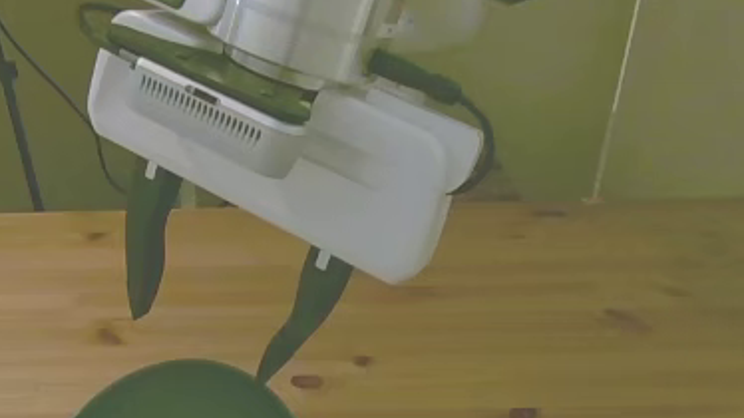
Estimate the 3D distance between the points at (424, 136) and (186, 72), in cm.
12.8
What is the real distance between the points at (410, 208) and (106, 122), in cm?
17.4
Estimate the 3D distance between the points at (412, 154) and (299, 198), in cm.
6.0
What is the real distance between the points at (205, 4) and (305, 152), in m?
0.080
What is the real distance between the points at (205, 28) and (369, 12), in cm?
8.1
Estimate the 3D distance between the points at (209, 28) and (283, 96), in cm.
5.2
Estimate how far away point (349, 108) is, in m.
0.349
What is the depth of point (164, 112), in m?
0.397
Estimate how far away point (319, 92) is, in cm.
35.4
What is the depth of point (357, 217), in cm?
36.1
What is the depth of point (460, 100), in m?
0.339
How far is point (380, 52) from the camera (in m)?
0.350
